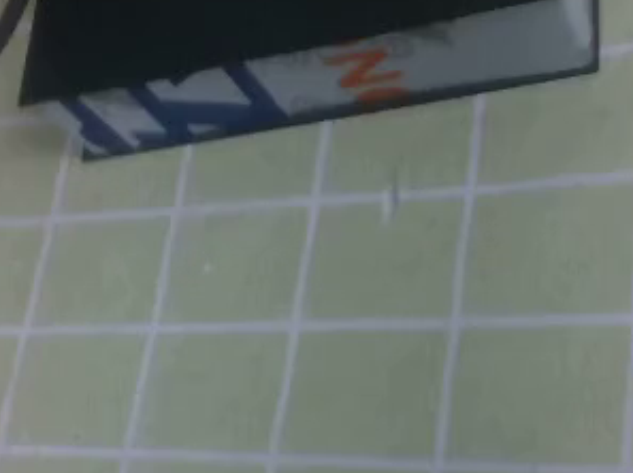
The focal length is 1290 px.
The camera depth at the spot at (116, 269) is 43 cm.
From the spot at (5, 250) to the spot at (555, 280) it is 20 cm.
The direct distance between the spot at (116, 269) and the spot at (15, 278) works out to 4 cm.
Measured from the camera, the spot at (105, 88) is 41 cm away.
Along the camera's viewing axis, the spot at (555, 280) is 36 cm out.
The camera depth at the spot at (15, 278) is 45 cm.
